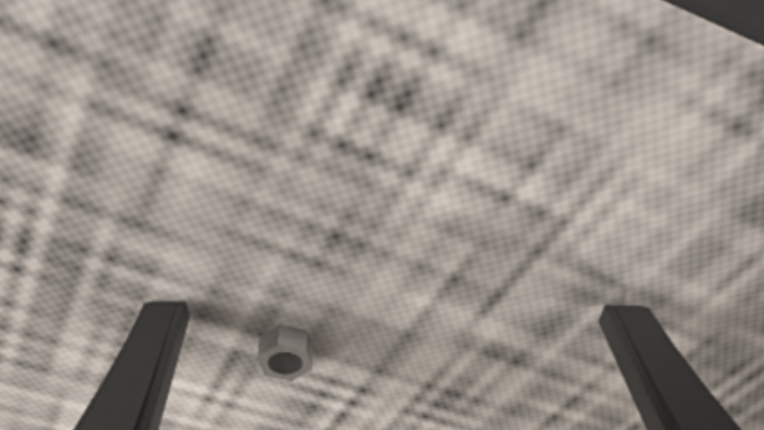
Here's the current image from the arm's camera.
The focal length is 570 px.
The distance from the fingertips to the nut is 2.5 cm.
For the fingers to line up with the spot at 645,28, the hand should shift 3.2 cm to the right.
The spot at 645,28 sits 7.8 cm from the camera.
